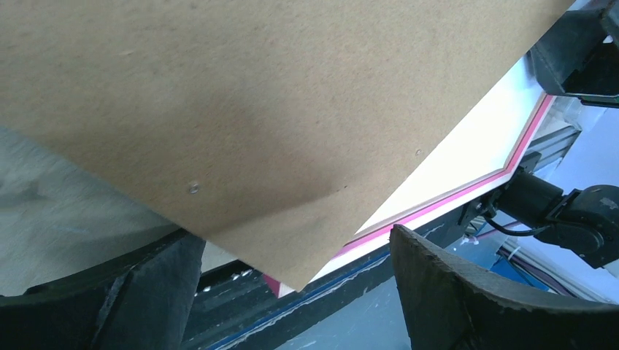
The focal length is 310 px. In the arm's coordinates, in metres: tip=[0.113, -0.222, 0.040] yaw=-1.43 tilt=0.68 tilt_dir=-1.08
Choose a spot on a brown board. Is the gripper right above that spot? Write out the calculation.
Brown board: pixel (265, 101)
Going straight down, the gripper lands at: (286, 217)
Offset right in the image: about -0.006 m
Offset up in the image: about 0.062 m
Image right, in the arm's axes = (cos(yaw), sin(yaw)) = (cos(-1.43), sin(-1.43)) = (0.140, -0.990)
Image up, in the arm's axes = (-sin(yaw), cos(yaw)) = (0.990, 0.140)
Move = offset right * image right + offset up * image up = -0.006 * (0.140, -0.990) + 0.062 * (0.990, 0.140) = (0.061, 0.015) m
Target = tip + move = (0.113, -0.222) + (0.061, 0.015) = (0.174, -0.207) m
Length of the move = sqrt(0.061^2 + 0.015^2) = 0.063 m
Lined up (within 0.02 m)? 0.063 >= 0.02, so no
